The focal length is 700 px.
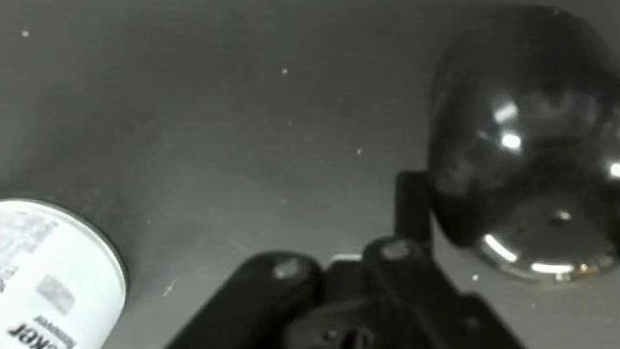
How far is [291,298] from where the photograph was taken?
11.1 centimetres

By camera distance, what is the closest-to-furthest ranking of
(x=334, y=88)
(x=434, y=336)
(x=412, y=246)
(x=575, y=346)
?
(x=434, y=336) → (x=412, y=246) → (x=334, y=88) → (x=575, y=346)

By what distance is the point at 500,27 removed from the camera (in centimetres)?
15.6

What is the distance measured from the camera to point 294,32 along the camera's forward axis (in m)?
0.175

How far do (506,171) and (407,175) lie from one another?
29mm

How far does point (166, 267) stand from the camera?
0.218m

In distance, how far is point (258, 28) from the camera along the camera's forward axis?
176mm

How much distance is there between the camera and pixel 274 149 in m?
0.193

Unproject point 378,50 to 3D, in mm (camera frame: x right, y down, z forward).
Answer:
(17, -31, 174)

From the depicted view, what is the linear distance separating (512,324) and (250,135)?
97mm

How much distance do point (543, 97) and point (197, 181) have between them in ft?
0.344

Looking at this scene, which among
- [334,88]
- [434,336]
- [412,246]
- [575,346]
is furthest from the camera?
[575,346]

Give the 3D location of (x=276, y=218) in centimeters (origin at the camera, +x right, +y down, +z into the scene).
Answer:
(-0.9, 1.2, 20.4)

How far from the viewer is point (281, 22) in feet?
0.573

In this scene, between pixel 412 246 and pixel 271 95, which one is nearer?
pixel 412 246

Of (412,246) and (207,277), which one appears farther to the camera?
(207,277)

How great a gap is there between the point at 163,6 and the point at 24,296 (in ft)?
0.259

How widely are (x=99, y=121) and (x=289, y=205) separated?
0.181 ft

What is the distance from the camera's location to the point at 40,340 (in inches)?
7.21

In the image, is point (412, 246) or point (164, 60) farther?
point (164, 60)

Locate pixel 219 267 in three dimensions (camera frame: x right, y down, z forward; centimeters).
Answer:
(-2.6, 2.7, 21.5)

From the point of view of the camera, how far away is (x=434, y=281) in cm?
11.2
